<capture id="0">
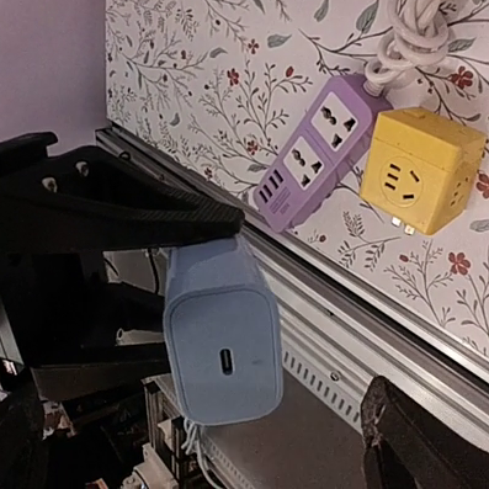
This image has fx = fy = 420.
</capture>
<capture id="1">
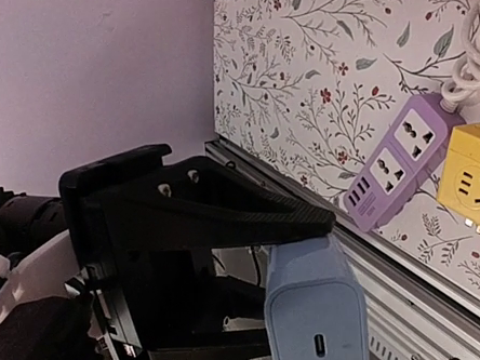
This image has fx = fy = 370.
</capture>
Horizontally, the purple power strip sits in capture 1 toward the right.
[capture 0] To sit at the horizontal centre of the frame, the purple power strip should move left.
